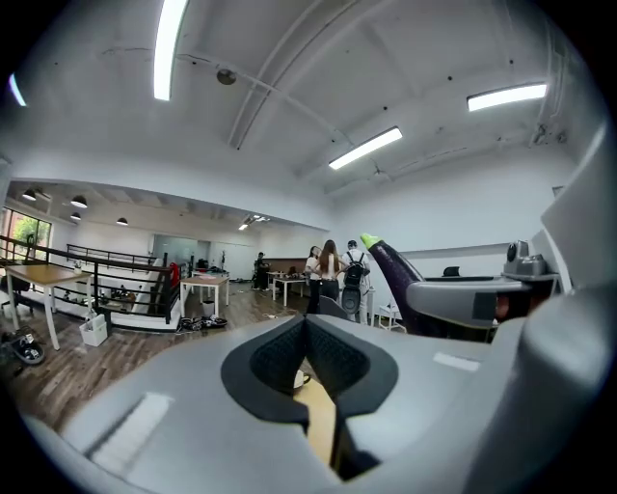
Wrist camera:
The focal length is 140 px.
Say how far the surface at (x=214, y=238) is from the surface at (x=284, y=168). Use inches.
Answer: roughly 161.5 in
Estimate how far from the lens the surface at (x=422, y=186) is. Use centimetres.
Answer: I'd say 238.5 cm.
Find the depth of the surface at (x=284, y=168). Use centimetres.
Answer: Looks like 320.6 cm.
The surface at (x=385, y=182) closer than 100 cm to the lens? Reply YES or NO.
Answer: NO
